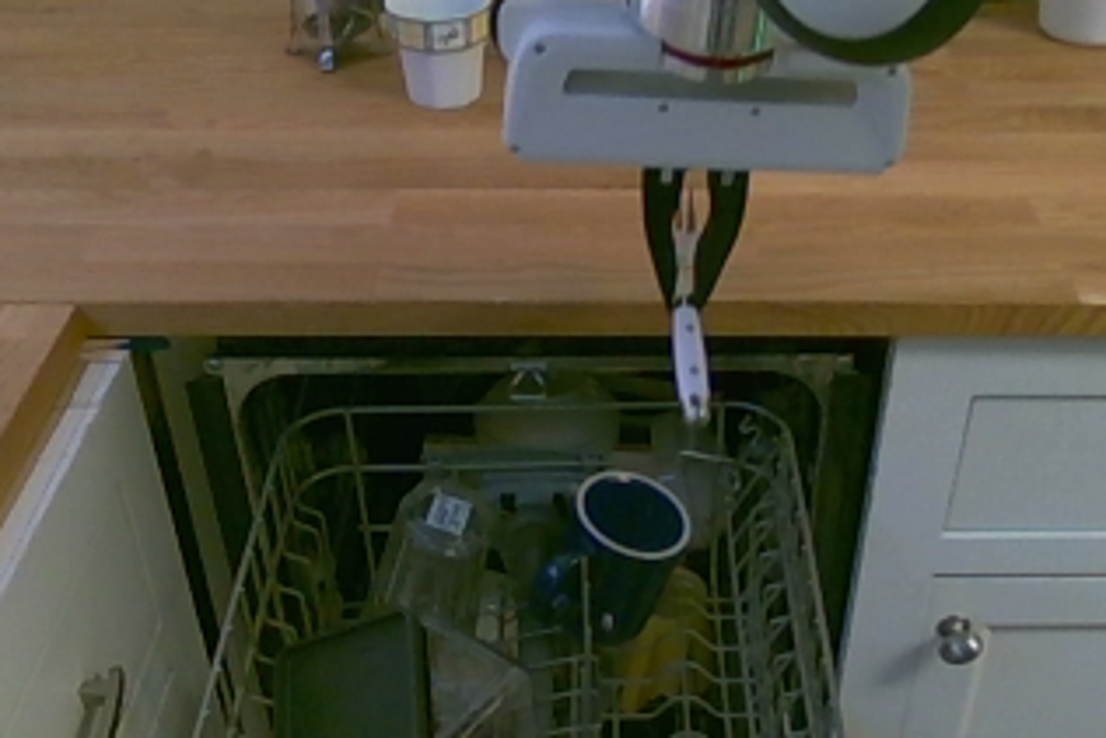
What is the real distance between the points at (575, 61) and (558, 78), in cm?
1.2
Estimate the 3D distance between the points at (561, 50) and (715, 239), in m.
0.142
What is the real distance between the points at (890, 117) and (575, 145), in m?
0.156
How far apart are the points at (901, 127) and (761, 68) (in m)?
0.078
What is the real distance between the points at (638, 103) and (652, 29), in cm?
3.9
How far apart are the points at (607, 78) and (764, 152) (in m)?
0.090
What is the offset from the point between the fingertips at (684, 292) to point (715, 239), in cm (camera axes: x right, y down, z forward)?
1.4, -2.4, -3.8
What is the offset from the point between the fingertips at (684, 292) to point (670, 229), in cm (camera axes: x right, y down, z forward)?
-1.1, -2.9, -4.3
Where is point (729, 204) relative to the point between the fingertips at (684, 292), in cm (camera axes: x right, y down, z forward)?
2.0, -4.0, -5.4
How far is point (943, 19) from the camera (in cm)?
49.8
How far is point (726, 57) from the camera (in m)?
0.649
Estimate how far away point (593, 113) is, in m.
0.684
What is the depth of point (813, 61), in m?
0.662
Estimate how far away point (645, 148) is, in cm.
69.9
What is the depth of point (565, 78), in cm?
67.1
